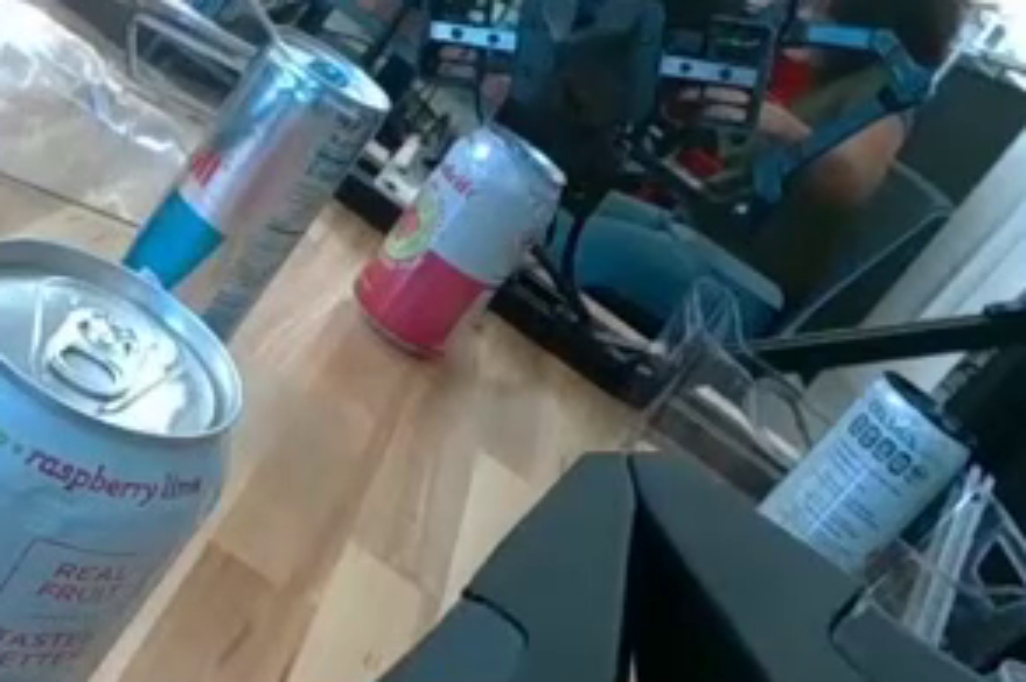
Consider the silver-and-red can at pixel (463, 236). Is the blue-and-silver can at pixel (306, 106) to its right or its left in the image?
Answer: Left
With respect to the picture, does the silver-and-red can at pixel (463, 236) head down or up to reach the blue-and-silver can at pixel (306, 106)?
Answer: Up
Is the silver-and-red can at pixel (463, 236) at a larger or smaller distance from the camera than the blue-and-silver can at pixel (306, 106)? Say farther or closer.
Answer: Farther
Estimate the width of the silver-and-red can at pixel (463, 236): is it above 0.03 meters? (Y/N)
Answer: Y
